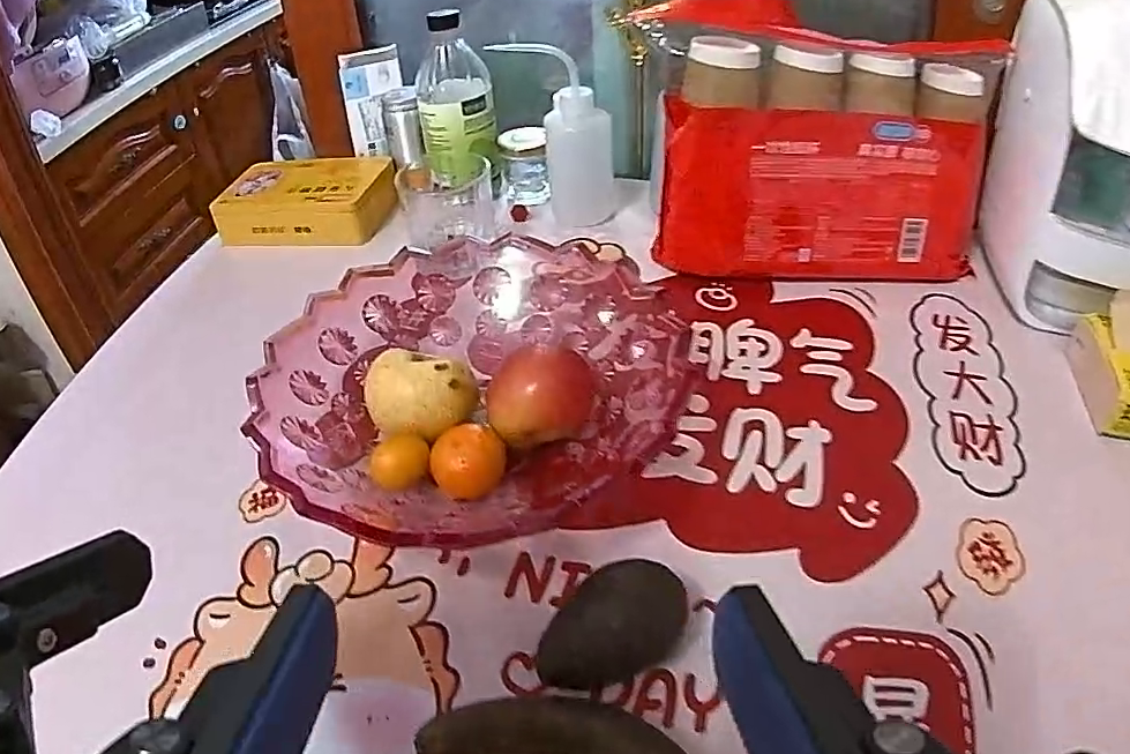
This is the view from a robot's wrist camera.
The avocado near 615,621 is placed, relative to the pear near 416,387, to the right in this shot.
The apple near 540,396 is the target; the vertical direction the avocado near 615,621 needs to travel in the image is up.
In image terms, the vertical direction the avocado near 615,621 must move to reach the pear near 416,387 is up.
